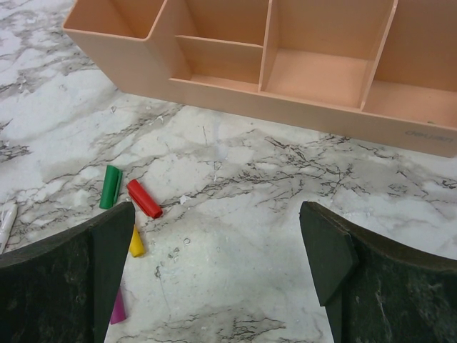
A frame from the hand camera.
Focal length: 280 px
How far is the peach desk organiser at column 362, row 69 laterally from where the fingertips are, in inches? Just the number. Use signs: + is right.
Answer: 4.7
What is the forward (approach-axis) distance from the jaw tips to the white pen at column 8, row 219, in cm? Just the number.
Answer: 6.4
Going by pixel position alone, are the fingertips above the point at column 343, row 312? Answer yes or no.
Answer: Yes.
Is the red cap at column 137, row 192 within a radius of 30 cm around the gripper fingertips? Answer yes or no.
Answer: Yes.
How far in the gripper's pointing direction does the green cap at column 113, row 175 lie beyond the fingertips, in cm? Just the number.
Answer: 8.7
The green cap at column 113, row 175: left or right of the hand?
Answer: left
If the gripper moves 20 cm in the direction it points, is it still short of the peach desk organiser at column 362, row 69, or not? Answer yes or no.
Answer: No.
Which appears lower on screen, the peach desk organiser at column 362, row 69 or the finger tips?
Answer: The finger tips.
